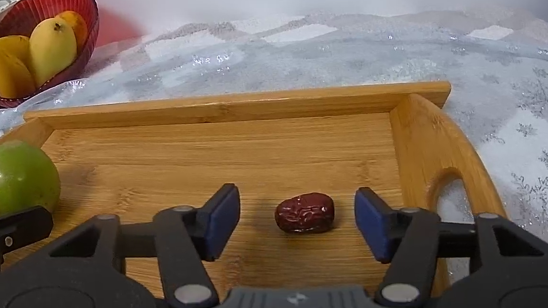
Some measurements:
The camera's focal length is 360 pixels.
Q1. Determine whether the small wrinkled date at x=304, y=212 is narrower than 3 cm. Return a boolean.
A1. True

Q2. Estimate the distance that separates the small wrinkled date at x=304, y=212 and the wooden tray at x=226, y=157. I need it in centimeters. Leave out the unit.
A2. 8.0

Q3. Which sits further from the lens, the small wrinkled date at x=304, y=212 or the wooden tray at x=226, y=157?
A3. wooden tray

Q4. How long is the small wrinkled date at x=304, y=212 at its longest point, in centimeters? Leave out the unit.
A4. 2.9

